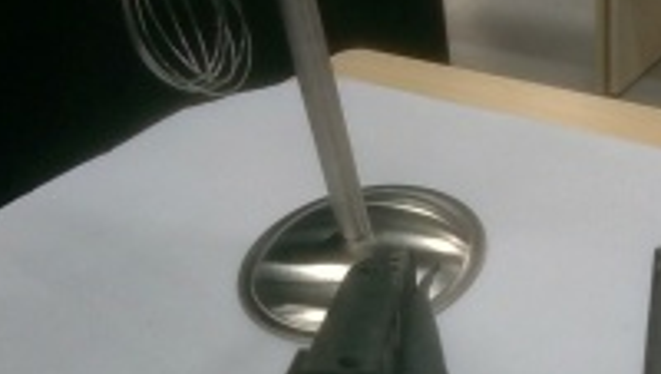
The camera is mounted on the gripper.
From the camera, how far is the point at (x=147, y=87)?
[A] 709 mm
[B] 1300 mm
-> [A] 709 mm
what depth is the point at (x=203, y=316) at
[A] 414 mm
[B] 278 mm
-> [A] 414 mm
Checking: how far is the point at (x=642, y=47) from my camera right now?
[A] 761 mm
[B] 1216 mm
[C] 1943 mm
-> [C] 1943 mm
Give me the direct distance from the point at (x=642, y=47) to the point at (x=44, y=302).
[A] 1873 mm
[B] 1026 mm
-> [A] 1873 mm
